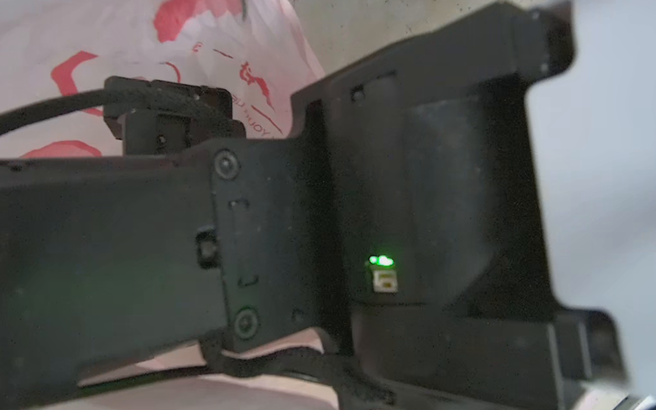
Please report the distance between the lens and the spot at column 561, row 10. Use inches. Tell me briefly.
Looks like 2.3 inches.
The spot at column 347, row 395 vs the spot at column 428, row 399, which is nearer the lens? Tell me briefly.
Going with the spot at column 428, row 399.
How far does the spot at column 179, row 301 lie from the point of view of this shot? Use inches. Tell me briefly.
About 3.7 inches from the camera.
Distance between the spot at column 388, row 320 and the spot at column 561, row 10 please
Use inches. Tell me briefly.
Somewhere around 2.3 inches.
Depth estimate for the spot at column 371, row 99, please. Use inches. Answer in a sentence.
It's 3.3 inches away.
